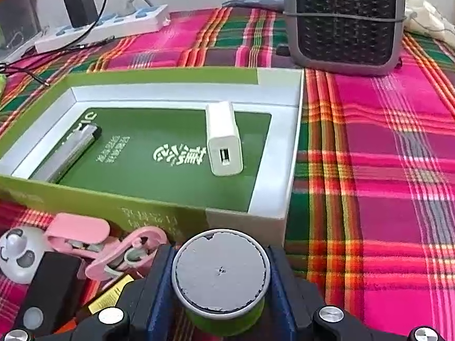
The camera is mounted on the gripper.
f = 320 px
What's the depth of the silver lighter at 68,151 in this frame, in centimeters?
Close to 24.5 centimeters.

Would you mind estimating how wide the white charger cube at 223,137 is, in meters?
I'd put it at 0.021 meters.

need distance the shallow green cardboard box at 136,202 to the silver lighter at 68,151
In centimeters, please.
Roughly 11.9 centimeters in a straight line.

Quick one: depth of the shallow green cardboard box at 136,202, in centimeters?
About 16.4 centimeters from the camera.

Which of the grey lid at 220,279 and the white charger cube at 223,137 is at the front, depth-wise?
The grey lid is in front.

